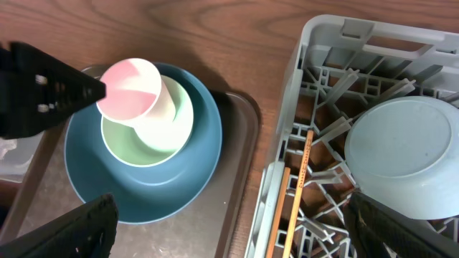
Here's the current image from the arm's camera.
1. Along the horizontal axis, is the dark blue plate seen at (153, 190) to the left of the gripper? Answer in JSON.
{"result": true}
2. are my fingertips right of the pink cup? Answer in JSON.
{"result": true}
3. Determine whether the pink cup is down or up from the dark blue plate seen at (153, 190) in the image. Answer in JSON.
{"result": "up"}
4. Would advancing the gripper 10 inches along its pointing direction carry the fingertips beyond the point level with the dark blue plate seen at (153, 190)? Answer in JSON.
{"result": true}
